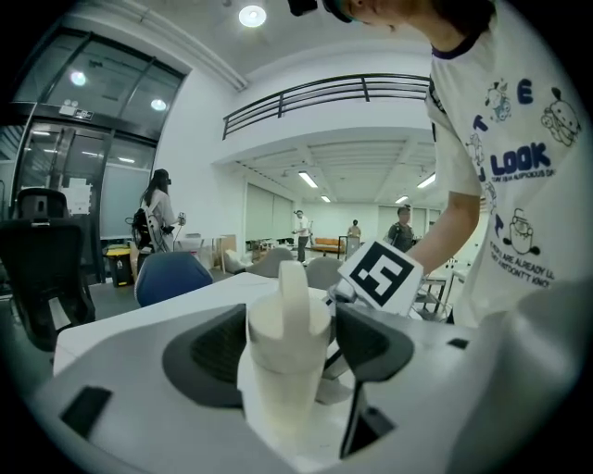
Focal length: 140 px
Question: Let me know the depth of the surface at x=222, y=259. I need it in metres. A rough figure will do.
Answer: 2.7 meters

Question: Looking at this photo, what's the depth of the surface at x=280, y=188 (metres)? A rough figure will do.
Answer: 5.2 meters

Question: Please give distance of the surface at x=266, y=227 from the surface at x=274, y=241. I need it in metres. A rough figure will do.
Answer: 0.6 meters

Question: What is the depth value of the surface at x=261, y=195 (metres)? A rough figure will do.
Answer: 4.4 meters

Question: Determine whether the surface at x=274, y=241 is located at a distance greater than 10 meters from the camera. Write 1 for yes and 0 for no.
Answer: 0

Question: How much extra distance from the camera does the surface at x=266, y=227 have compared with the surface at x=319, y=144 (metres)? A rough figure will do.
Answer: 2.4 meters

Question: Say how far the surface at x=222, y=259 is from the surface at x=261, y=195. I need it in metres. A rough figure will do.
Answer: 2.5 meters

